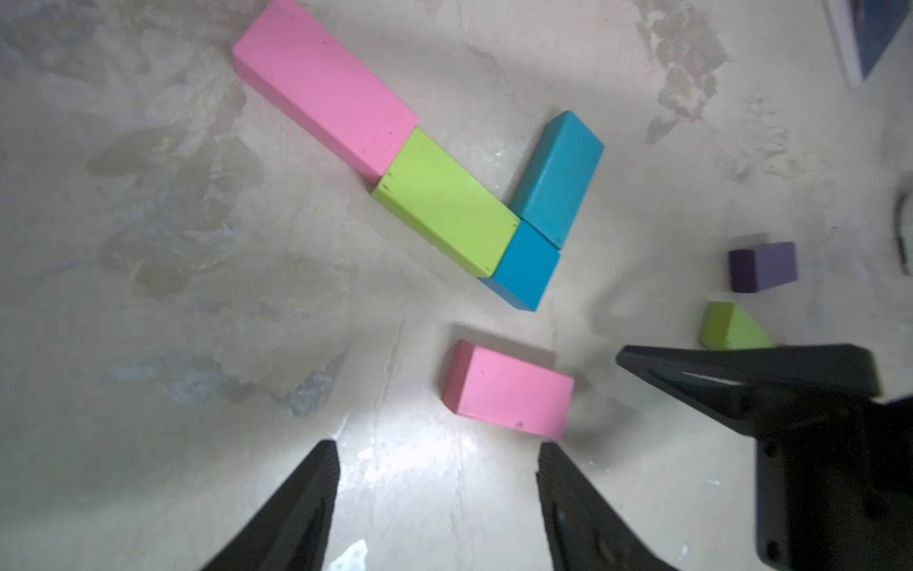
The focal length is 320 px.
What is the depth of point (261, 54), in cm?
10.6
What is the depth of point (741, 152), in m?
0.235
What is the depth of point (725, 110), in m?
0.227
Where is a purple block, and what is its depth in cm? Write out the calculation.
Location: (762, 266)
Edge pixels: (760, 245), (765, 288)
Size in the image = √((765 − 760)² + (288 − 245)²) = 43 px
True size ≈ 2.9 cm
Depth = focal length × true size / size in the image = 320 × 2.9 / 43 = 21.6 cm
